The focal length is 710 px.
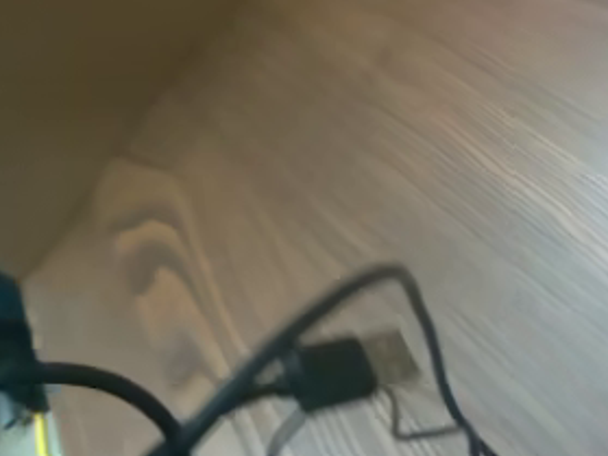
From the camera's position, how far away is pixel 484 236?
41.5cm

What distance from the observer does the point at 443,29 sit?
506mm

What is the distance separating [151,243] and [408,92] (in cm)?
27.5

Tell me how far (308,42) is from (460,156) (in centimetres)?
21.3

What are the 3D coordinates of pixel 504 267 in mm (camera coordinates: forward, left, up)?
(398, -108, -22)

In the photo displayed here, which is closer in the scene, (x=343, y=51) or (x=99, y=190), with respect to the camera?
(x=343, y=51)

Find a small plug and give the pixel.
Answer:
(341, 369)

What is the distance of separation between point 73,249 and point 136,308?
16.8 centimetres

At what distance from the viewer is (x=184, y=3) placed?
2.317 feet

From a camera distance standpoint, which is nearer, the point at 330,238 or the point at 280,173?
the point at 330,238

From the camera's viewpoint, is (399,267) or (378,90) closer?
(399,267)

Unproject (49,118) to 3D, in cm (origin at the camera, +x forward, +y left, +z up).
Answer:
(71.3, 26.3, 11.2)

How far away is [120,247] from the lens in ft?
2.228

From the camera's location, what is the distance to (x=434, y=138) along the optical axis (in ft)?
1.545

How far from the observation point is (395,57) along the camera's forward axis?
1.727ft

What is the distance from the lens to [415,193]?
0.462 m

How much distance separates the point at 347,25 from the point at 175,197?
0.211 meters

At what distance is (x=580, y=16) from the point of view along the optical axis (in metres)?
0.437
